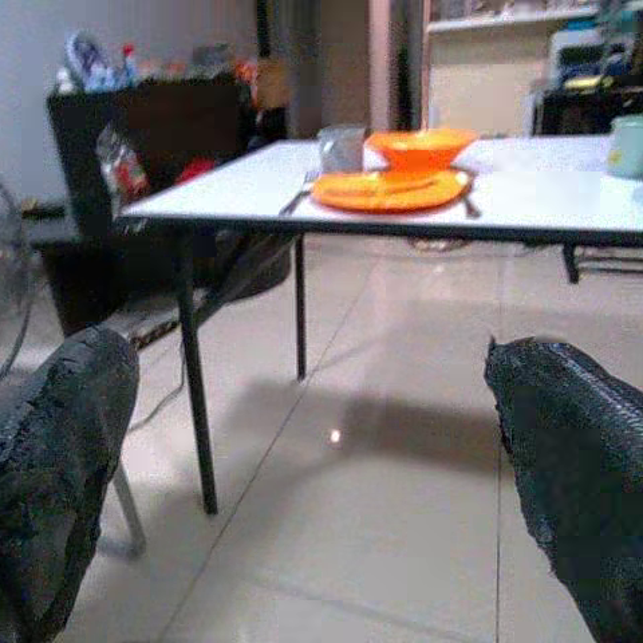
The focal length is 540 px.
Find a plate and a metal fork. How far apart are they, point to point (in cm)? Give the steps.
Plate: pixel (378, 193), depth: about 75.2 cm
Metal fork: pixel (295, 204), depth: about 79.3 cm
Difference in the image plane: about 11.4 cm
Depth difference = 79.3 - 75.2 = 4.1 cm
Distance = sqrt(difference in the image plane^2 + depth difference^2) = sqrt(11.4^2 + 4.1^2) = 12.1 cm
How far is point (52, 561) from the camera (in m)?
0.07
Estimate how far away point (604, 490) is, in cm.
6.8
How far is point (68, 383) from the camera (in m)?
0.08
